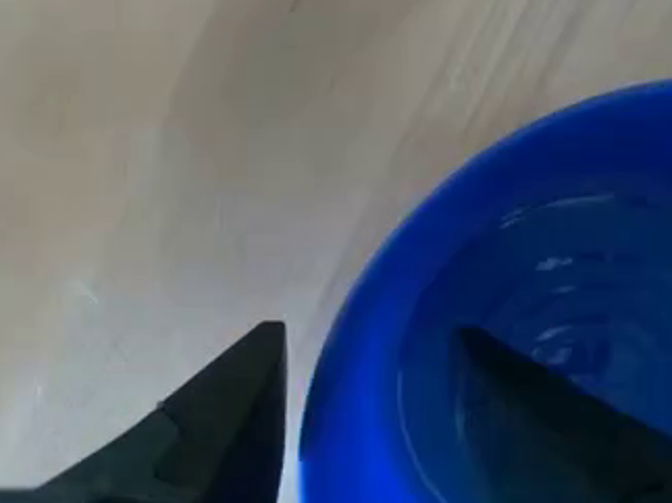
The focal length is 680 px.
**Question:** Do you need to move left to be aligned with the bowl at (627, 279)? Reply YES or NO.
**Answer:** NO.

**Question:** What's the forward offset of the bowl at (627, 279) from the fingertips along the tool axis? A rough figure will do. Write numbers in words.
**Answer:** Two centimetres.

